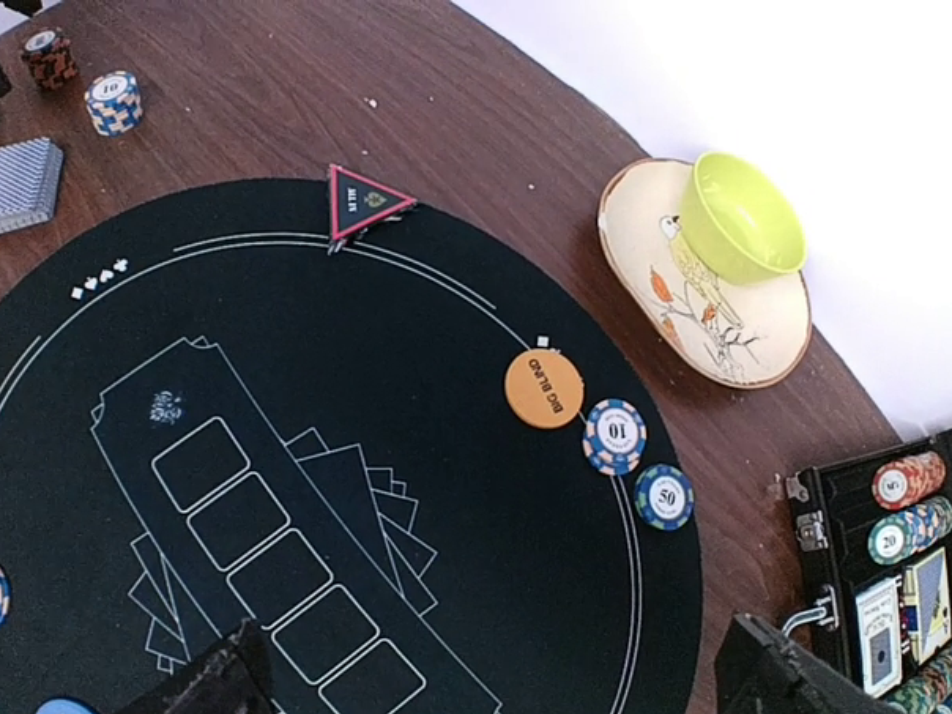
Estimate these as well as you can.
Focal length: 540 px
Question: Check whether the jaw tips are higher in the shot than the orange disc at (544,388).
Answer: no

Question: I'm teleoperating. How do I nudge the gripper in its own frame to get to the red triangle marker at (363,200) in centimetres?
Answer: left 8.2; up 5.9; forward 26.9

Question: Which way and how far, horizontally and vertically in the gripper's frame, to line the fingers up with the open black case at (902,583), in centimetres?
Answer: right 34.3; down 20.9

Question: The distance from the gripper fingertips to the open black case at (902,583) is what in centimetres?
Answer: 43.7

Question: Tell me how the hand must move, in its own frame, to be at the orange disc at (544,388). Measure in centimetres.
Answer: right 2.8; down 4.6; forward 22.0

